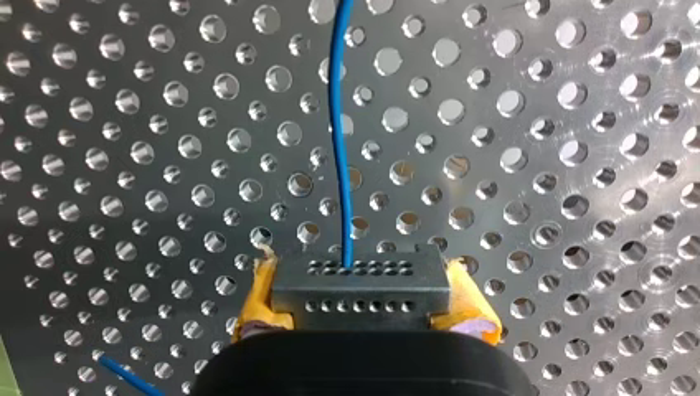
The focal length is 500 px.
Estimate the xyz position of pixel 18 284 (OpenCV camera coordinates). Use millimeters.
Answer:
(-151, 33, 225)

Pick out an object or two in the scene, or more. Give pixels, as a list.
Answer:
- cable (337, 124)

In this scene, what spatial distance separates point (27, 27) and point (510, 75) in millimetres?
178

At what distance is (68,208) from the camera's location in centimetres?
21.0

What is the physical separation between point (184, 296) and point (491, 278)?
0.130 m

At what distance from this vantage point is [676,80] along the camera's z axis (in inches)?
6.48

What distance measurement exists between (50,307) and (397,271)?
0.187 meters

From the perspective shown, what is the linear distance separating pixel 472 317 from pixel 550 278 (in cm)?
10.1

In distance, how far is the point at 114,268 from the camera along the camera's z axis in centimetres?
21.6

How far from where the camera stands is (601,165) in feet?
0.579

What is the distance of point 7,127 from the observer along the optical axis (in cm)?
20.0

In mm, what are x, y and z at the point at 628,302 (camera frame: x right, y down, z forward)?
(107, 35, 193)

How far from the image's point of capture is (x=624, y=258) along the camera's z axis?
0.187 metres

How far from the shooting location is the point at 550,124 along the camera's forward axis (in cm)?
17.5

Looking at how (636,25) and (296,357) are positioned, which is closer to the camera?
(296,357)

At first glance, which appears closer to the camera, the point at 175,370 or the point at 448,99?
the point at 448,99

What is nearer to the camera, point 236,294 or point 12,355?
point 236,294

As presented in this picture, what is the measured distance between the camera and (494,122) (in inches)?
6.94
